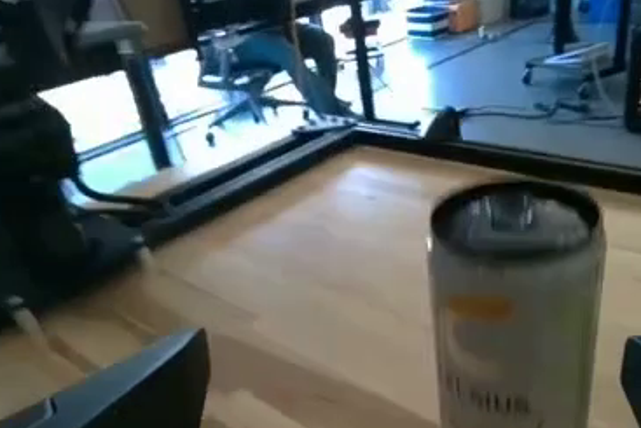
[INFO] lateral move to align with the can at (x=517, y=240): right 3.2 centimetres
[INFO] fingertips to the can at (x=517, y=240) along approach axis: 6.6 centimetres
